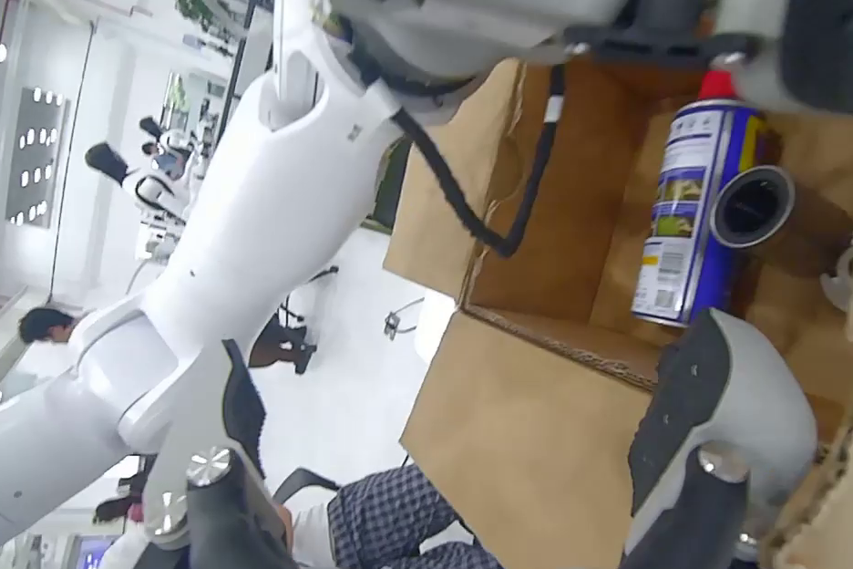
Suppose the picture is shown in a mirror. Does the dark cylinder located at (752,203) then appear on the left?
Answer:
yes
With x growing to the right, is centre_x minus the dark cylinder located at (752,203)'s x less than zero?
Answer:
yes
